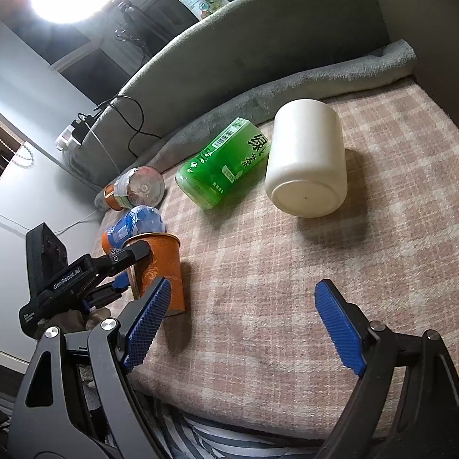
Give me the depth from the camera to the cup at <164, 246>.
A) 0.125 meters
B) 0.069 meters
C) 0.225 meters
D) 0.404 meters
C)
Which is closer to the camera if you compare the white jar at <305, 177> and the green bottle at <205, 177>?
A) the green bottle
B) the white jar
B)
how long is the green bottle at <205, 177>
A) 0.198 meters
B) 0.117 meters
B)
